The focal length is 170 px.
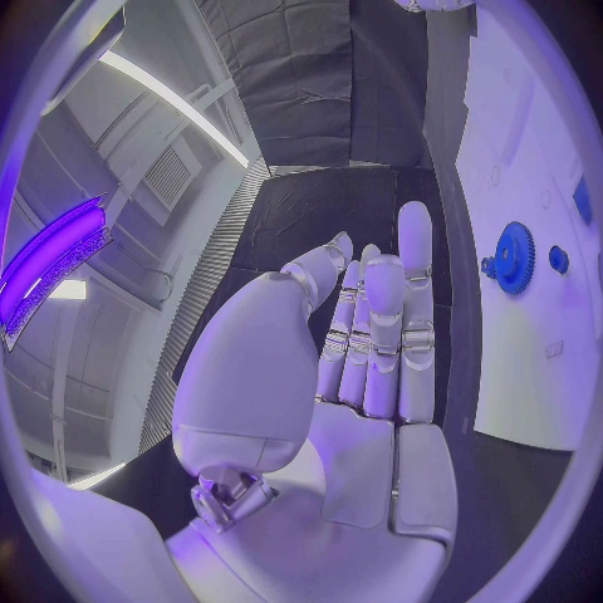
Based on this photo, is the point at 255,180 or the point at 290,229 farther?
the point at 255,180

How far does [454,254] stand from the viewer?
0.26 m

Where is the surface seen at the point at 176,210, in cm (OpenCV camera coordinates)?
(-147.1, -84.8, 150.6)

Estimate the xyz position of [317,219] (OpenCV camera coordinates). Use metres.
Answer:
(0.075, -0.417, 1.005)

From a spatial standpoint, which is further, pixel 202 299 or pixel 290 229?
pixel 202 299

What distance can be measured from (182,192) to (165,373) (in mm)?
1565

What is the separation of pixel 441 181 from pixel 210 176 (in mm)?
2271

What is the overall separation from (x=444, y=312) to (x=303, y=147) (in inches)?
50.15

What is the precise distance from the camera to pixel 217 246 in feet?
4.71

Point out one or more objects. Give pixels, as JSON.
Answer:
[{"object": "gear", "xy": [513, 258]}]

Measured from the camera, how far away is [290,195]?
1158mm

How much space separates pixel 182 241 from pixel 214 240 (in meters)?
0.44

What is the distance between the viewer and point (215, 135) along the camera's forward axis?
1.19 meters

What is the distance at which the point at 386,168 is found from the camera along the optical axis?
38.84 inches

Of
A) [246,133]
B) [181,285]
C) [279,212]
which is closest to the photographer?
[279,212]

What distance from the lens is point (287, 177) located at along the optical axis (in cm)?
124.3

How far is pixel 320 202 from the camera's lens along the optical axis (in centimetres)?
103.8

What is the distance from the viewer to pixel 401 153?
88.2cm
